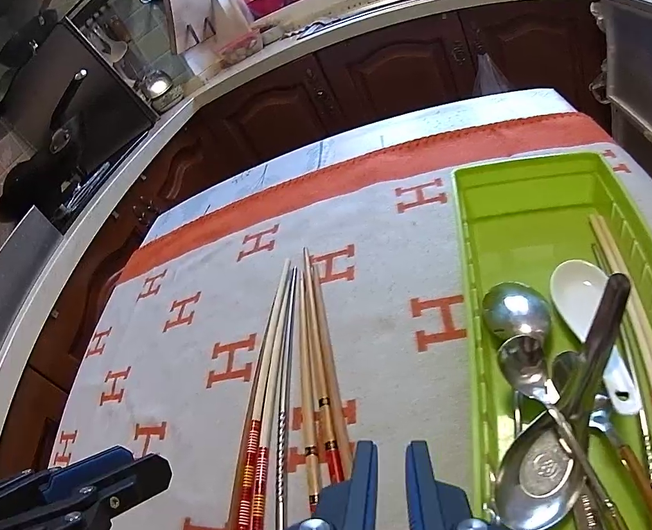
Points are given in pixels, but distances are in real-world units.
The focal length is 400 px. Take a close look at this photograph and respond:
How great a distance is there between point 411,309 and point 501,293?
6.3 centimetres

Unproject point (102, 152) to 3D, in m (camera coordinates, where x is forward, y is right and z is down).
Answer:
(1.015, -0.673, -0.368)

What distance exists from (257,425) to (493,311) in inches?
6.71

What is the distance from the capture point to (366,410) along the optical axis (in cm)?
22.3

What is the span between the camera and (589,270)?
0.679 feet

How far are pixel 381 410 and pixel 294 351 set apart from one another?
8.9cm

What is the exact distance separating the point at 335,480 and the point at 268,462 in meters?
0.055

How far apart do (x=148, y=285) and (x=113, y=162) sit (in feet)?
1.887

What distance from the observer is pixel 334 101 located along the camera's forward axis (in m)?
0.996

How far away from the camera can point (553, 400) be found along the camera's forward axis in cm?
15.6

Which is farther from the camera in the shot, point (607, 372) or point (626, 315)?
point (626, 315)

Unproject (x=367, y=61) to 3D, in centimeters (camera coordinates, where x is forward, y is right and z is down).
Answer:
(91.3, 8.2, -53.0)

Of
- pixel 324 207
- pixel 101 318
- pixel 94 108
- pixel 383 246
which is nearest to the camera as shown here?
pixel 383 246

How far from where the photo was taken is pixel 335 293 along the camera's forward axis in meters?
0.309

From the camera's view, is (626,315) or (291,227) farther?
(291,227)

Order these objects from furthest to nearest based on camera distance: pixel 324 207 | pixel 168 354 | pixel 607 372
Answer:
pixel 324 207
pixel 168 354
pixel 607 372

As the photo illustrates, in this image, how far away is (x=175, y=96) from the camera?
109.9cm

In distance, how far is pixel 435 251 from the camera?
293 millimetres

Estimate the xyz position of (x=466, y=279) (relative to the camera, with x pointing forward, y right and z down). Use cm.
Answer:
(20.0, 7.4, 0.6)

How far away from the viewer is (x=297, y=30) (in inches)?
47.17

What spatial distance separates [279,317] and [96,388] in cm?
26.4

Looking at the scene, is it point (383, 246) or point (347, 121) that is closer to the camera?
point (383, 246)

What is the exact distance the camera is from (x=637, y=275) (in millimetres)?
187
